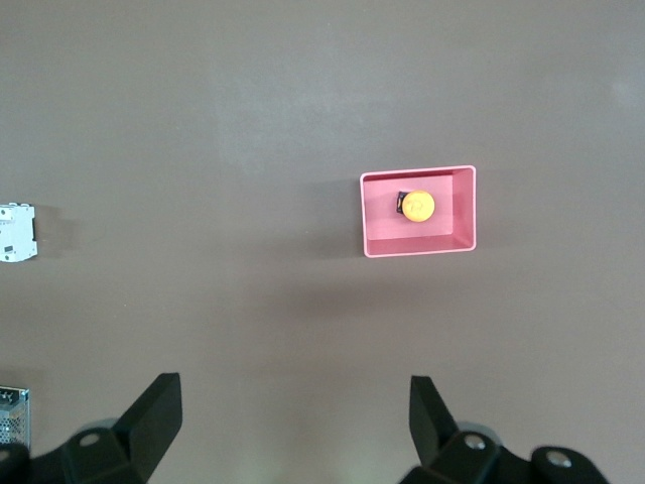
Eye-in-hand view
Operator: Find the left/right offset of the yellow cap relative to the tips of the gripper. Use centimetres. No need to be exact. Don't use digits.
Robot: thirteen centimetres right
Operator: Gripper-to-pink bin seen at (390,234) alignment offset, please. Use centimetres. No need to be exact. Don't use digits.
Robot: eleven centimetres right, three centimetres up
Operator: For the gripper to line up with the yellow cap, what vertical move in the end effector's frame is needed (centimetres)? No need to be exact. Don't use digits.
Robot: seven centimetres up
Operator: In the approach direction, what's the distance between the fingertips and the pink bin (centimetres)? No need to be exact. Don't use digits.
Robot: forty-one centimetres
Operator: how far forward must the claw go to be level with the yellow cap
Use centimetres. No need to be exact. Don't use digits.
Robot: thirty-two centimetres
